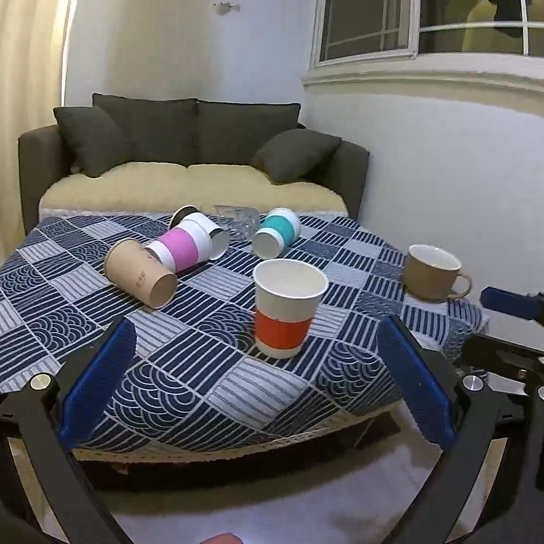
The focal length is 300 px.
Operator: If a divider is placed between the teal-banded cup near (x=280, y=228) and the brown mug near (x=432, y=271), on which side of it in the image does the teal-banded cup near (x=280, y=228) end up, right or left?
1) left
2) right
Robot: 1
Operator: Moving the brown paper cup near (x=133, y=269) away from the photo's centre by pulling: which side is the puller on, right or left?
1) right
2) left
Robot: 2
Operator: If the image were flipped vertically, which would be further left, the brown paper cup near (x=133, y=269) or the teal-banded cup near (x=280, y=228)?
1) the brown paper cup
2) the teal-banded cup
Robot: 1
Operator: If a tool must reach the brown mug from the side not facing the red-banded cup near (x=274, y=335), is that left or right, from the camera's view?
1) left
2) right
Robot: 2
Operator: Does the teal-banded cup near (x=280, y=228) fail to be farther from the lens than the red-banded cup near (x=274, y=335)?
1) no
2) yes
Robot: 1
